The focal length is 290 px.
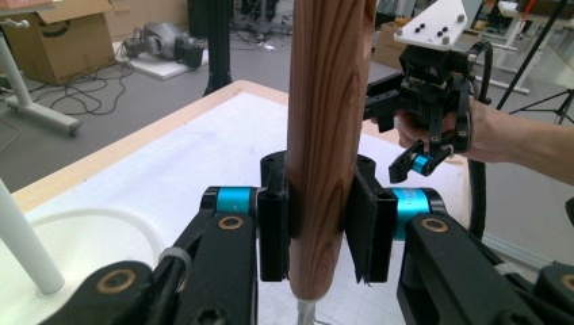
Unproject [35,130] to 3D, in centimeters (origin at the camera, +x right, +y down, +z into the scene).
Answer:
(-130.0, -15.8, 150.8)

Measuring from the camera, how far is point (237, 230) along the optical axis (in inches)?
2.66

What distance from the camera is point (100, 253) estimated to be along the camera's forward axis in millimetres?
318

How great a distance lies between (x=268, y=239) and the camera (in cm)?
8.1

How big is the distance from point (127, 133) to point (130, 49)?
1094 mm

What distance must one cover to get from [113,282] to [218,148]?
0.47 metres

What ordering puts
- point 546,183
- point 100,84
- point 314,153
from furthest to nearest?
point 100,84 → point 546,183 → point 314,153

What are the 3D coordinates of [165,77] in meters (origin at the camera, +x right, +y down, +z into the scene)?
(-0.892, -0.616, 2.162)

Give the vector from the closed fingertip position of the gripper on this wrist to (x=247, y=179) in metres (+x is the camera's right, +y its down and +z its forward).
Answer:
(-0.072, 0.022, 0.345)

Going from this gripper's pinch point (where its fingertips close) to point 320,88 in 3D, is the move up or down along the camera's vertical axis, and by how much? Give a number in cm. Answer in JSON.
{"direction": "up", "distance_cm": 2.4}

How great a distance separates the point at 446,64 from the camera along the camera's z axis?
250 millimetres

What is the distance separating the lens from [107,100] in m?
1.83

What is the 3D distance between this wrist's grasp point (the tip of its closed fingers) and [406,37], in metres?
0.21

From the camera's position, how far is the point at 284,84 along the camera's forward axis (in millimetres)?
2330

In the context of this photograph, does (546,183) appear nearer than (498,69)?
Yes

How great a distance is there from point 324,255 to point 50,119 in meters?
1.89

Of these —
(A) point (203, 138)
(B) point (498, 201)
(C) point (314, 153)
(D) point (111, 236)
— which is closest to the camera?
(C) point (314, 153)

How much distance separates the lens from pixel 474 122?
0.30m

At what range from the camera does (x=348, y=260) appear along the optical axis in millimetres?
359

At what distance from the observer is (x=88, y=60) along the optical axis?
2060 mm

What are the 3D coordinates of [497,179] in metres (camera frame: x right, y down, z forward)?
(1.180, 0.103, 1.625)

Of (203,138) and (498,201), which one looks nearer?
(203,138)

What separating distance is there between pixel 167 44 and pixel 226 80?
1.10m

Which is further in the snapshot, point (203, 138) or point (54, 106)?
point (54, 106)

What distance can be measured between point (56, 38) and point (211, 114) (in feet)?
6.16

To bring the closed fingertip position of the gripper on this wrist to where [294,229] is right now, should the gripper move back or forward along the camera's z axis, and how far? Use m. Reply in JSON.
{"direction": "back", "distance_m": 0.020}

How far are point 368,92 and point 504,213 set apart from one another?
1.49 m
